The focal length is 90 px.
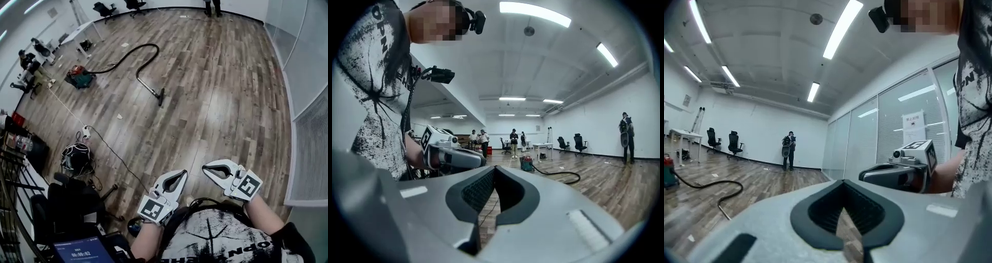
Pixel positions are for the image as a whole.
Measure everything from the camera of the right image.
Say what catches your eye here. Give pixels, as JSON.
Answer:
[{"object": "cleaner", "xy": [664, 169]}]

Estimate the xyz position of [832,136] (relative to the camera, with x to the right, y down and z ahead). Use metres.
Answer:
(0.195, 0.184, 3.966)

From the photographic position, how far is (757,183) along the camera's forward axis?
6.202ft

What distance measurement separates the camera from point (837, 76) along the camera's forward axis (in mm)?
3126

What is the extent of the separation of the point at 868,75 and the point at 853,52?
2.549ft

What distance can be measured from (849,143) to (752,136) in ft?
13.70

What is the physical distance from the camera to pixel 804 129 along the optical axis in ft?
14.98

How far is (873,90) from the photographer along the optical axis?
6.602 ft

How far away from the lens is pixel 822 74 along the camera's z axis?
3.22 m

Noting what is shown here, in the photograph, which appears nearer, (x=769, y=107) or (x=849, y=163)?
(x=849, y=163)

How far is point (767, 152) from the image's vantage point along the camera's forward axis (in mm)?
3863

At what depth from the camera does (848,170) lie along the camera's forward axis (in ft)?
7.62

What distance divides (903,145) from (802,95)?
14.090ft

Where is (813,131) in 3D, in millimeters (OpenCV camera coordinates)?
(-698, 29, 4698)

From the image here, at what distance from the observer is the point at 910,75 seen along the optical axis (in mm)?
1108

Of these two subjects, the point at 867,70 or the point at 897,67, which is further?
the point at 867,70

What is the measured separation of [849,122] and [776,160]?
3592 millimetres

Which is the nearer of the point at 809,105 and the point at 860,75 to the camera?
the point at 860,75
